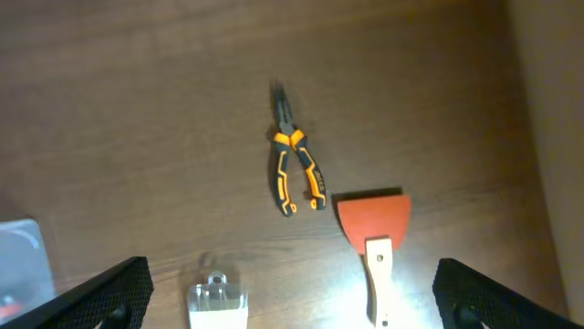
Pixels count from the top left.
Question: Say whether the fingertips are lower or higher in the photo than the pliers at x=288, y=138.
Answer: lower

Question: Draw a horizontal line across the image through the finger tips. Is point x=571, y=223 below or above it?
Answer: above

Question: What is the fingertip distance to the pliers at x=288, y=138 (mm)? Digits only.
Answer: 279

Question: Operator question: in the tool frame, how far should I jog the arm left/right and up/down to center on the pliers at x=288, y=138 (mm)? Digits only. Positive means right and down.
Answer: [-3, 53]

